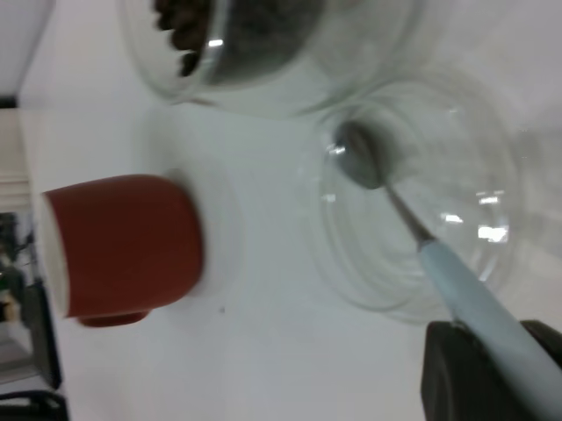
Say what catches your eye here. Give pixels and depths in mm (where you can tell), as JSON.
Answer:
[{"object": "coffee cup", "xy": [245, 45], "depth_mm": 157}, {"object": "cup lid", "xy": [413, 201], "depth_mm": 195}, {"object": "red cup", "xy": [124, 246], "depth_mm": 323}, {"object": "blue spoon", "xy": [439, 263]}]

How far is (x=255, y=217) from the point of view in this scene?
0.294 m

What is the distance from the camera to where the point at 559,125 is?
0.147 metres

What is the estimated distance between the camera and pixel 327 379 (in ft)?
0.849

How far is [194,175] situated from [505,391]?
28.2cm

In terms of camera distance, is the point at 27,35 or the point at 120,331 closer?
the point at 120,331

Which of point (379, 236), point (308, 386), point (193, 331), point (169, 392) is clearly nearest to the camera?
point (379, 236)

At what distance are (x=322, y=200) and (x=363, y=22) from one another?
0.255 ft

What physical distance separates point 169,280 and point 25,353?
295.1 centimetres

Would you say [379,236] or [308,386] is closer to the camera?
[379,236]

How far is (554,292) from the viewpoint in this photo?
15.6 cm

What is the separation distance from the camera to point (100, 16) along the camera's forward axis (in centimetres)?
46.9

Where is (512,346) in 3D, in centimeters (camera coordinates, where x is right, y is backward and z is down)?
(4.7, -10.8, 2.6)

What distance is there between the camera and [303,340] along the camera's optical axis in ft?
0.892

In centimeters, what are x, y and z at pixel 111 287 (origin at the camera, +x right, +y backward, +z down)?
(-9.9, -32.2, 4.3)

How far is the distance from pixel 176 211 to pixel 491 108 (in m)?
0.228

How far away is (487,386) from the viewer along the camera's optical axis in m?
0.095

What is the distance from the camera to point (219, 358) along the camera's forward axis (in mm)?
363
